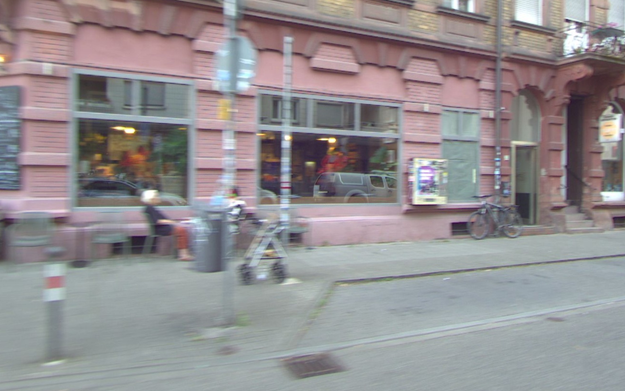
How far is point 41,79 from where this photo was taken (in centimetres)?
749

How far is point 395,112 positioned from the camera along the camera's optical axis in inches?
428

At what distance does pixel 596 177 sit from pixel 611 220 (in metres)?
1.44

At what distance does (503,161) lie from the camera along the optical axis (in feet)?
40.1

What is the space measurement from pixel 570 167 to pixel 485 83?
4.43m

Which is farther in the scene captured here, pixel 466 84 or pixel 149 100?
pixel 149 100

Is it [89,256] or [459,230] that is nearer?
[89,256]

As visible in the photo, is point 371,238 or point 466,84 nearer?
point 371,238

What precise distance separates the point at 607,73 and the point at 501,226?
562 cm

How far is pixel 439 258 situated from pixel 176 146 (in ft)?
16.9

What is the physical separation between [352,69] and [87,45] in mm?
5245

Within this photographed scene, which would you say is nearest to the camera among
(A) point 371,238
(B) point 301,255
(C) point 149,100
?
(B) point 301,255

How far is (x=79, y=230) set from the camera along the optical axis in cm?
772

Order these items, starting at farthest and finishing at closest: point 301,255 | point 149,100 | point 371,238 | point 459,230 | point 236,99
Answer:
point 149,100 → point 459,230 → point 371,238 → point 236,99 → point 301,255

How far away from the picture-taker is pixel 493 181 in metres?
12.0

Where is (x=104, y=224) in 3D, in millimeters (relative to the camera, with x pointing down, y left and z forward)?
(473, 3465, 7852)

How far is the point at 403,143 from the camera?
10.9 metres

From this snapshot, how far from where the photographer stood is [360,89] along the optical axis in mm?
10369

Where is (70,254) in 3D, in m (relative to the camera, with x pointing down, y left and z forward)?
(0.92, 3.95, 7.71)

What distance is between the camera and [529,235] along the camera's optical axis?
456 inches

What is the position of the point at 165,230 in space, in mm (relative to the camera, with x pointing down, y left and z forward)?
(557, 2439, 7823)

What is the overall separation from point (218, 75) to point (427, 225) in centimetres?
751

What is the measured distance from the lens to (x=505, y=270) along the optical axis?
785 centimetres
